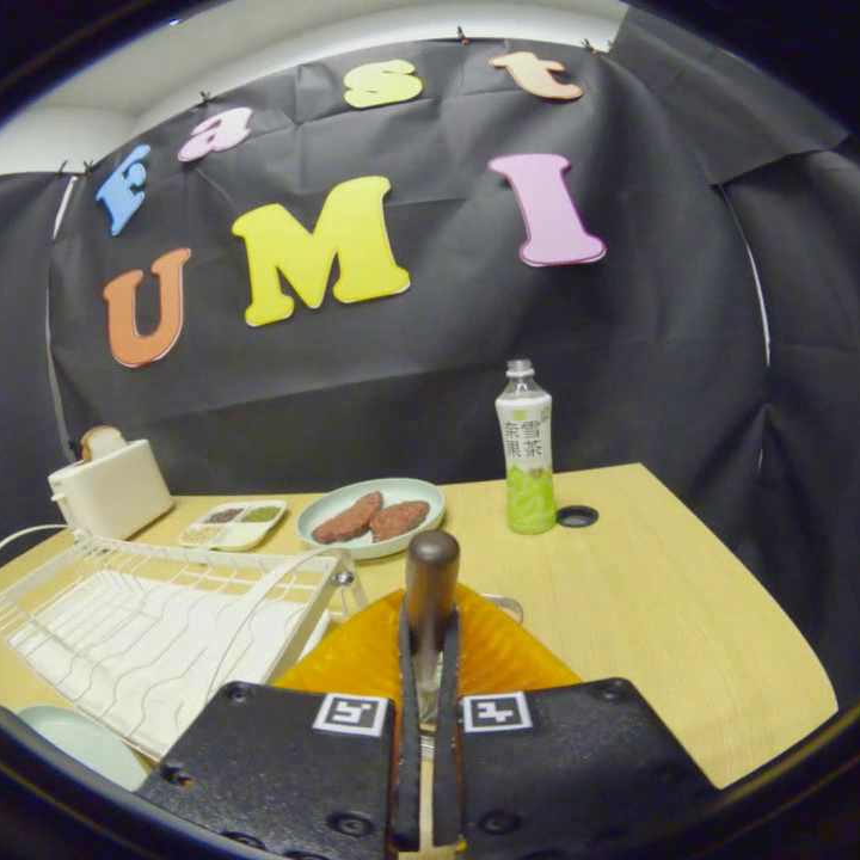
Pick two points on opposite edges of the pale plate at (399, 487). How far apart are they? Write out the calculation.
True span: about 19.9 cm
Edges: (299, 535), (444, 503)
Span in the image = sqrt((444 - 299)^2 + (535 - 503)^2) = 148 px
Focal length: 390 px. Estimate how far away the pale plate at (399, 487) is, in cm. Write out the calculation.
Distance = focal length * true span / span in the image = 390 * 19.9 / 148 = 52.4 cm
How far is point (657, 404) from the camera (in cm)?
62.0
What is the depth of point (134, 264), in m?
0.67
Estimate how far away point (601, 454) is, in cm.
66.2
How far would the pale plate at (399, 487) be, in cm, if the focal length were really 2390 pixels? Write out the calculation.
Distance = focal length * true span / span in the image = 2390 * 19.9 / 148 = 321.4 cm
